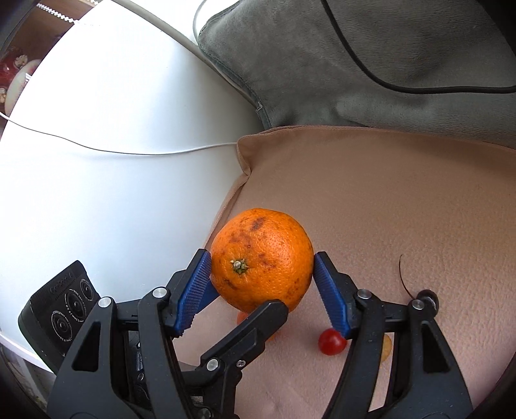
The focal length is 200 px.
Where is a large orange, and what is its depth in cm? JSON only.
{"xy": [262, 253], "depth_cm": 10.3}
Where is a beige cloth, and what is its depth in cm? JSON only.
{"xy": [371, 197], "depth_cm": 16.7}
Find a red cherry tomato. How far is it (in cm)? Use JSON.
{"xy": [332, 344], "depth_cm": 12.0}
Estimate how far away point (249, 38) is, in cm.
15.5
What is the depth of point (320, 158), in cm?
22.7
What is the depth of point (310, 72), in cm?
17.2
